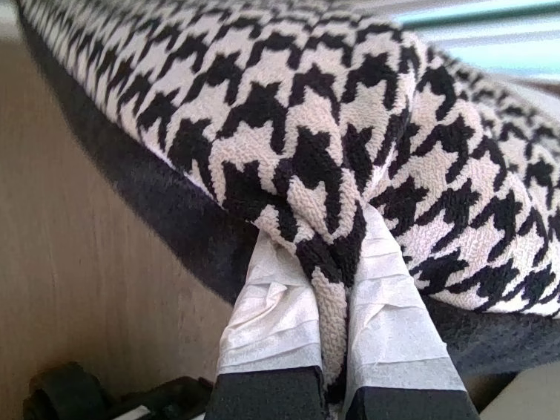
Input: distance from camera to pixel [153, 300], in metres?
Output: I'd estimate 0.773 metres.
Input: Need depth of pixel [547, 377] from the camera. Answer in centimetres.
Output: Looks like 184.3 centimetres.
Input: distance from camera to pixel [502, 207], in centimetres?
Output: That's 14.4 centimetres.
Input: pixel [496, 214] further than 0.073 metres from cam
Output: yep
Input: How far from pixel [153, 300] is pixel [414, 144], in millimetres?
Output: They're about 701 millimetres apart.
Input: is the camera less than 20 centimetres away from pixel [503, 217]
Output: yep
